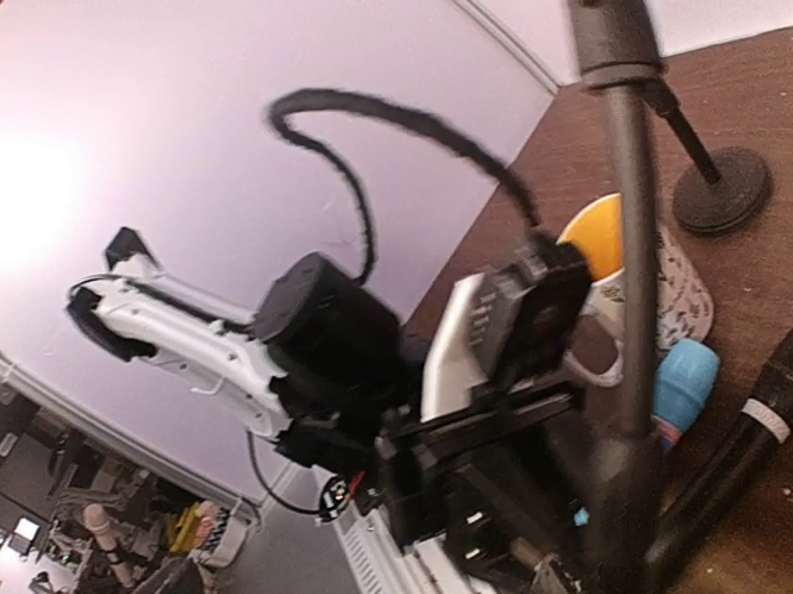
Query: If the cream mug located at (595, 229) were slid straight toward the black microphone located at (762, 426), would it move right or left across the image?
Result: right
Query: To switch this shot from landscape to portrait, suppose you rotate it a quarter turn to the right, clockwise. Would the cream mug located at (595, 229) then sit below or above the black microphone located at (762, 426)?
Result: above
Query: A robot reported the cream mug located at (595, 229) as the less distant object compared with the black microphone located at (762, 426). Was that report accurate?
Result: no
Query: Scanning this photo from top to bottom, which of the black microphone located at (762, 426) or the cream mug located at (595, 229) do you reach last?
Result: the black microphone
